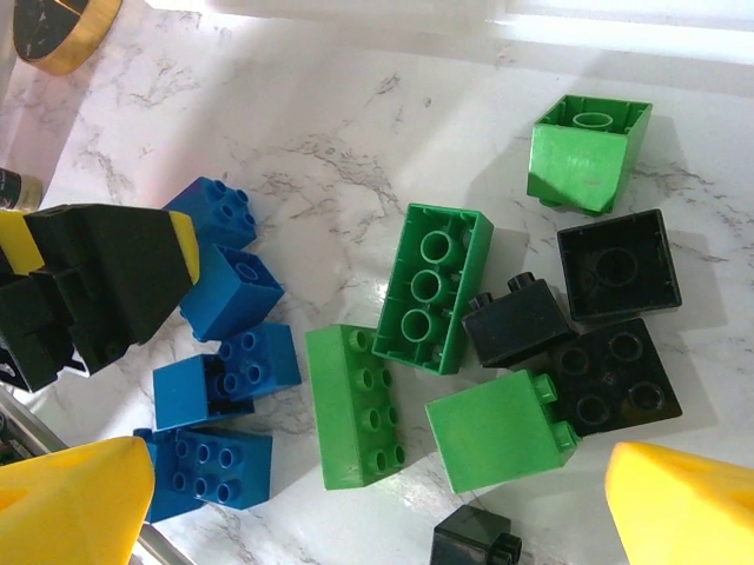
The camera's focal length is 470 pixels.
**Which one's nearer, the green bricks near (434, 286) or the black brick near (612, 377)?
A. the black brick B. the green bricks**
A.

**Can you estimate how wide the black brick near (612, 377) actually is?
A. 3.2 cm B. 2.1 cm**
A.

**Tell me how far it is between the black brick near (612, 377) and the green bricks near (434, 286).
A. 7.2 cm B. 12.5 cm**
A.

